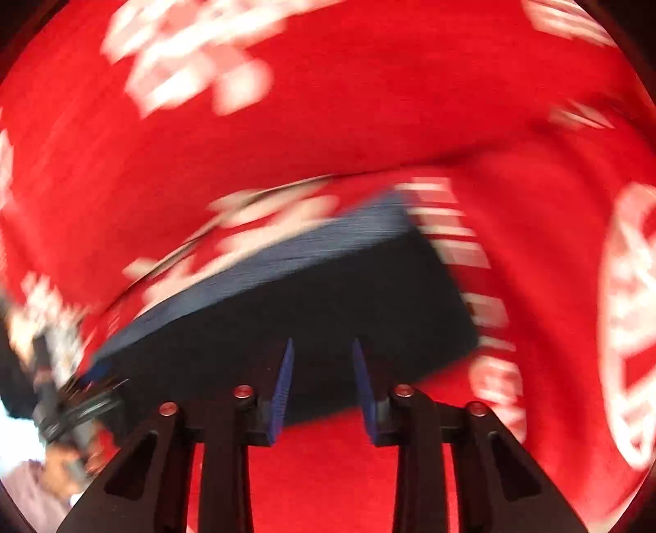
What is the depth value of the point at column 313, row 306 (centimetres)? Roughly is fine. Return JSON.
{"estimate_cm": 19}
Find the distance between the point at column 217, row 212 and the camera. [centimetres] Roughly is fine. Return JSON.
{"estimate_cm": 27}
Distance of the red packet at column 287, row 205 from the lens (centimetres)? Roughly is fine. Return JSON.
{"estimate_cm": null}
